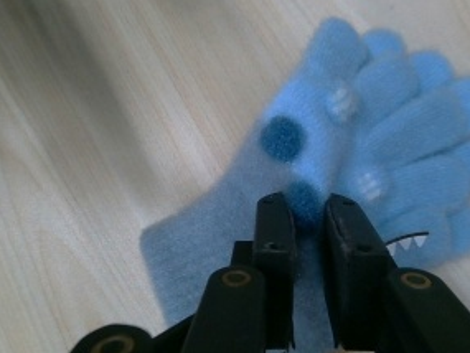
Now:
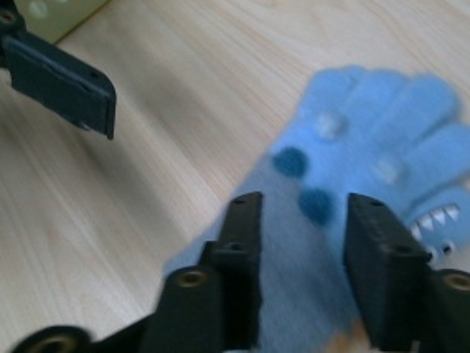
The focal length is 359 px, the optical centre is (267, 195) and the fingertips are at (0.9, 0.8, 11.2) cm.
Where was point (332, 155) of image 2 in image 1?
[333, 143]
